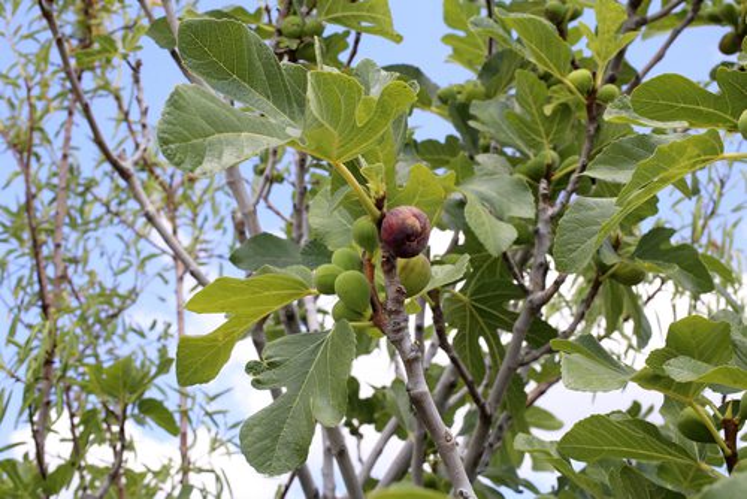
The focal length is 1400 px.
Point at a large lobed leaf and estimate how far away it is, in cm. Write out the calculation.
Position in the image: (301, 396)
Opposite edges: (259, 471), (338, 321)
Size in pixels = sqrt((338 - 259)^2 + (471 - 321)^2) = 170 px
True size ≈ 12.7 cm
Depth = focal length * true size / size in pixels = 1400 * 12.7 / 170 = 104.6 cm
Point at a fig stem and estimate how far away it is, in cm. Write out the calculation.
Position in the image: (359, 190)
Opposite edges: (336, 162), (378, 218)
Size in pixels = sqrt((378 - 336)^2 + (218 - 162)^2) = 70 px
True size ≈ 5.1 cm
Depth = focal length * true size / size in pixels = 1400 * 5.1 / 70 = 102.0 cm
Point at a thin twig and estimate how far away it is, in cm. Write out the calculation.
Position in the image: (454, 356)
Opposite edges: (429, 293), (487, 422)
Size in pixels = sqrt((487 - 429)^2 + (422 - 293)^2) = 141 px
True size ≈ 13.1 cm
Depth = focal length * true size / size in pixels = 1400 * 13.1 / 141 = 130.1 cm
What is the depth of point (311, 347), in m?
1.08
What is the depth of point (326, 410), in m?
1.04
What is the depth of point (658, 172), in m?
0.99
